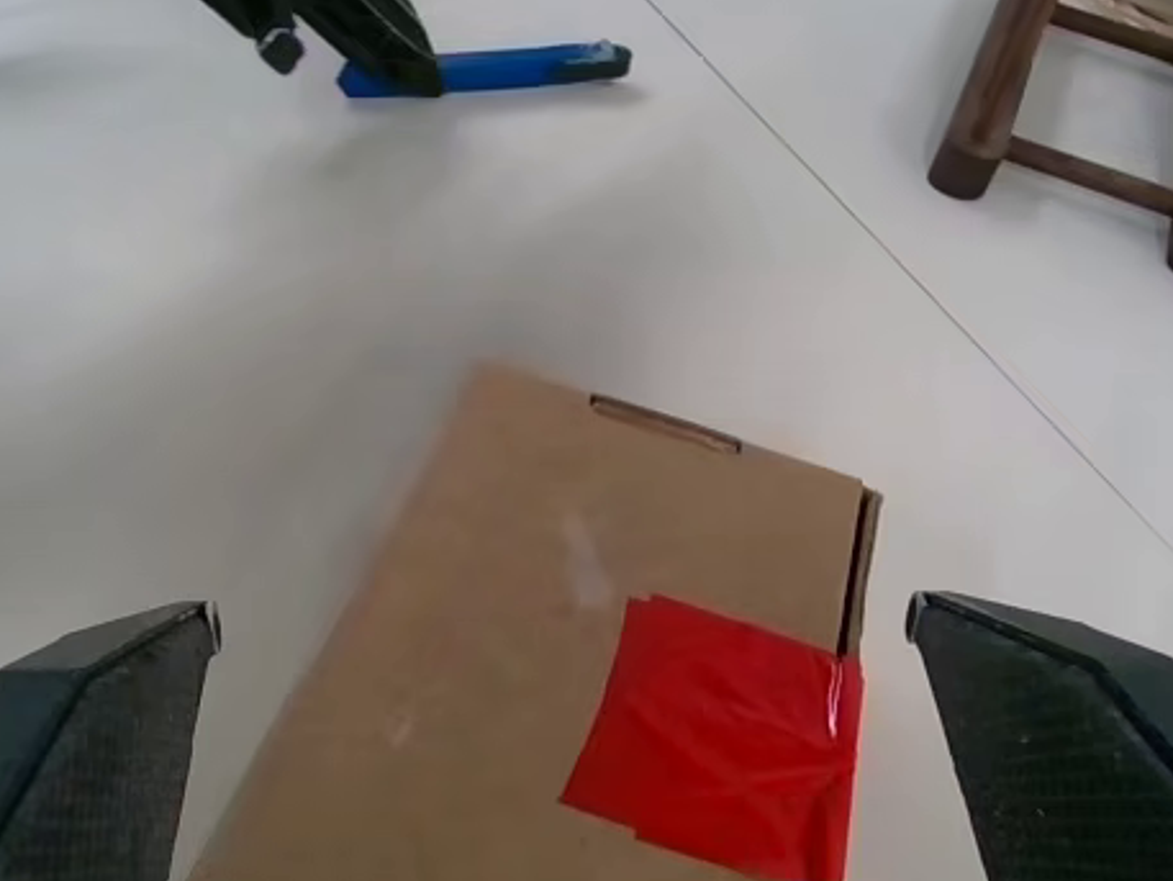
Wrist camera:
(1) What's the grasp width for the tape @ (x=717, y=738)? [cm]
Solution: Something like 4.3 cm.
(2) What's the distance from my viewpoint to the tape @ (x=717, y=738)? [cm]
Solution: About 16.8 cm.
